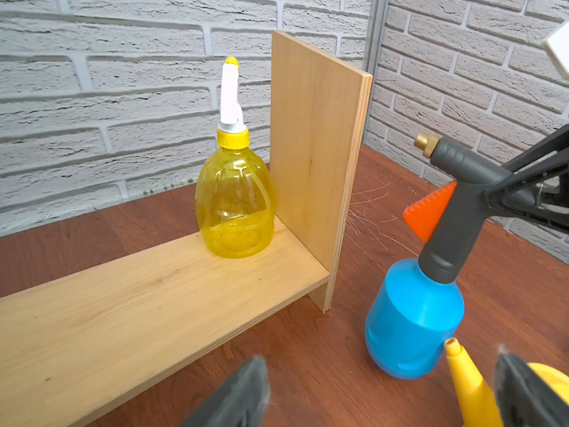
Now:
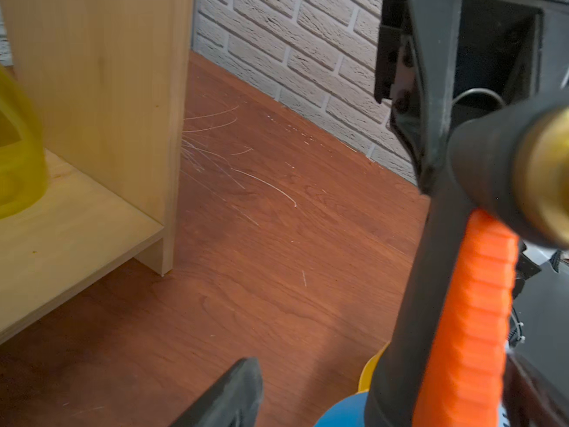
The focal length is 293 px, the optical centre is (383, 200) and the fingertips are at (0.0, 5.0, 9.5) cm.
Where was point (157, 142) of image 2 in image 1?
[333, 212]
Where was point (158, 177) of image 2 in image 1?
[331, 236]
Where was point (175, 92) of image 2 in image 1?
[348, 177]
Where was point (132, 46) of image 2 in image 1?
[328, 150]
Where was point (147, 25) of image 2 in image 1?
[338, 137]
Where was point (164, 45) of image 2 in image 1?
[346, 148]
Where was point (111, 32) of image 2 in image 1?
[319, 143]
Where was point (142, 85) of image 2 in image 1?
[331, 174]
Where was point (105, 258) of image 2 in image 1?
[293, 290]
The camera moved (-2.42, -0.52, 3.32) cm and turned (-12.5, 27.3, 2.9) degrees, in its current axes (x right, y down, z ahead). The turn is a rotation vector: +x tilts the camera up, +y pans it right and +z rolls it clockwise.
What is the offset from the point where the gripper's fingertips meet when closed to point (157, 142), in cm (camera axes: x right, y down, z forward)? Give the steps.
Match in image 1: (333, 212)
Lens distortion: small
With the camera's turn undone = (333, 212) rotated by (12.5, -27.3, -2.9) degrees = (158, 149)
Disparity in y = 149 - 142 = 7 px, too small to triangulate
Depth by eye ≈ 22.7 cm
Right of the camera ≈ -17.5 cm
Down from the camera ≈ -4.2 cm
Offset = (right, down, depth) - fingertips = (-17.5, -4.2, 22.7) - (0.0, 5.0, 9.5) = (-17.5, -9.2, 13.2) cm
Between the fingers? no
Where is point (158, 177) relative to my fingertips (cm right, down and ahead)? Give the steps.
Match in image 1: (331, 236)
Lens distortion: small
With the camera's turn undone = (331, 236) rotated by (12.5, -27.3, -2.9) degrees = (160, 179)
Disparity in x = 160 - 158 = 2 px, too small to triangulate
Depth by eye ≈ 24.6 cm
Right of the camera = (x - centre x) * depth / focal length = (158 - 383) * 24.6 / 293 = -18.9 cm
Down from the camera = (y - centre y) * depth / focal length = (177 - 200) * 24.6 / 293 = -1.9 cm
Offset = (right, down, depth) - fingertips = (-18.9, -1.9, 24.6) - (0.0, 5.0, 9.5) = (-18.9, -6.9, 15.1) cm
Between the fingers? no
